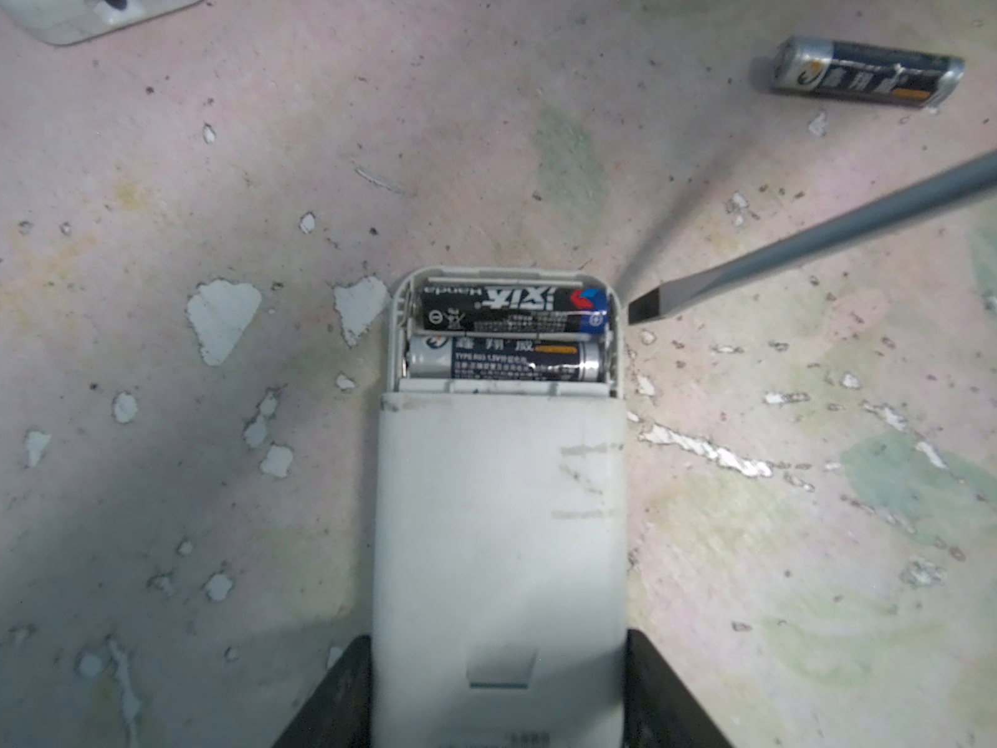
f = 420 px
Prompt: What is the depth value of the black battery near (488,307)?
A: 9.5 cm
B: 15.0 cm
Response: A

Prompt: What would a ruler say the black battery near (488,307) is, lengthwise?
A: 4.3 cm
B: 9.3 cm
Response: A

